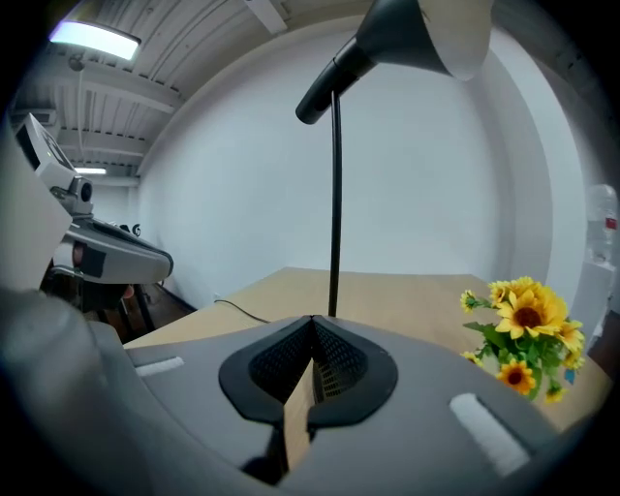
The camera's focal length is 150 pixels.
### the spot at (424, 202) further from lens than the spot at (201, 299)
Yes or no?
no

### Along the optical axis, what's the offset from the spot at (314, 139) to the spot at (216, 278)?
43.9cm

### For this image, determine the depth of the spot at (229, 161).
89.9cm

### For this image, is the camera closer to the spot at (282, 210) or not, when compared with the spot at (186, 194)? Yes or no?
yes

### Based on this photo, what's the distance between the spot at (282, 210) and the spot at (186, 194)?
121.3cm

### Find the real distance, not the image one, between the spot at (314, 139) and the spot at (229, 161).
65.9cm

